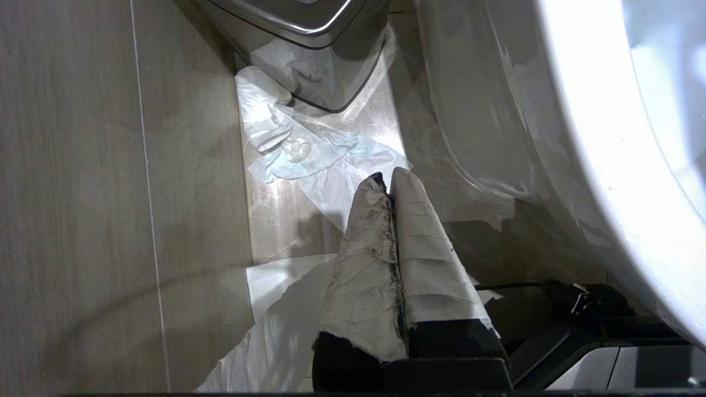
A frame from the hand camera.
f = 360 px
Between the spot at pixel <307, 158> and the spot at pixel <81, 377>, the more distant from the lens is the spot at pixel <307, 158>.
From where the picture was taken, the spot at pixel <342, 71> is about 0.487 m away.
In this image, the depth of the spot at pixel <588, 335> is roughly 0.407 m.
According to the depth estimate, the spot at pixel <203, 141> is 0.502 m from the camera.
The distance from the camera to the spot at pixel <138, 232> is 0.340 m.
